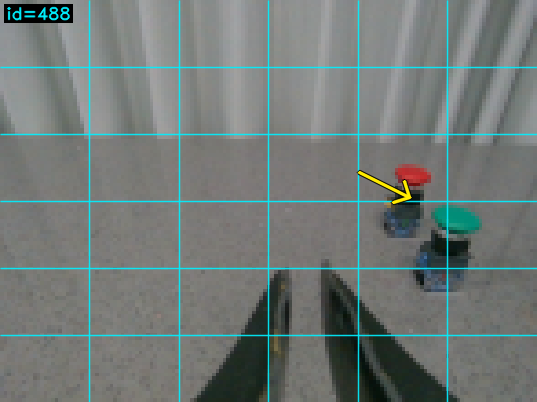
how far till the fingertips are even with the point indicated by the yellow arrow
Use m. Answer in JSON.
{"estimate_m": 0.243}
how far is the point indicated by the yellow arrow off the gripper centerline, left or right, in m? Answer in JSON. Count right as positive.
{"right_m": 0.146}
